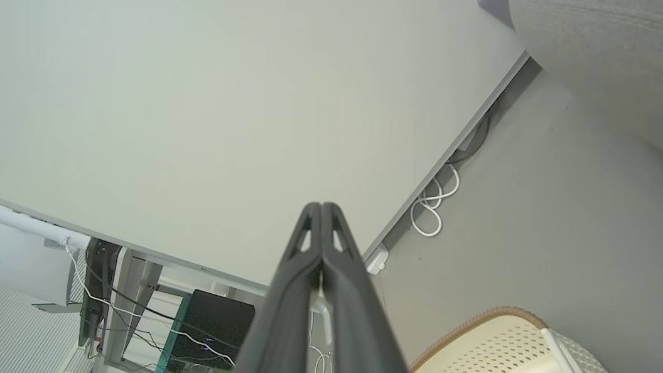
* **the spot at x=640, y=110 compared to the spot at x=247, y=131, nearer:** the spot at x=640, y=110
* **measured depth of the spot at x=659, y=213:** 41.3 cm
* **depth separation the spot at x=54, y=7 to the spot at x=107, y=173:** 19.1 cm
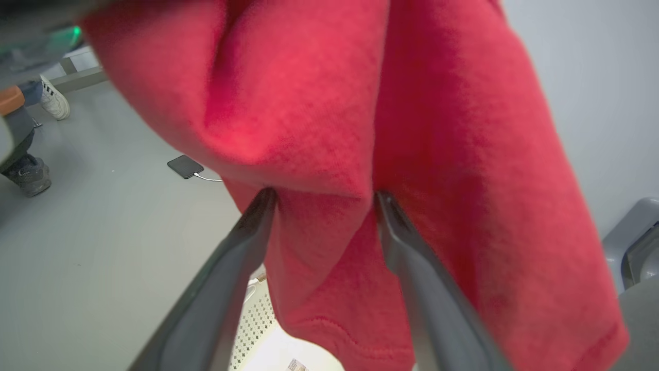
* **the spot at x=583, y=44 compared to the spot at x=137, y=218, nearer:** the spot at x=583, y=44
* **measured depth of the spot at x=571, y=148:** 48.3 cm
* **depth separation the spot at x=178, y=226 to the spot at x=157, y=183:** 18.1 cm
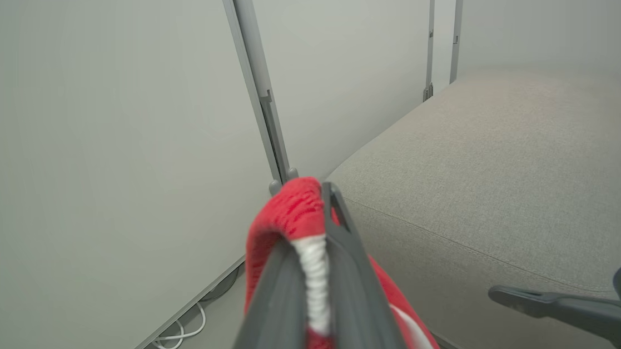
* **the spot at x=284, y=104 compared to the spot at x=163, y=29, nearer:** the spot at x=163, y=29
* **measured depth of the spot at x=123, y=303:** 59.9 cm
* **depth separation the spot at x=486, y=180 to the spot at x=217, y=13:** 13.1 cm
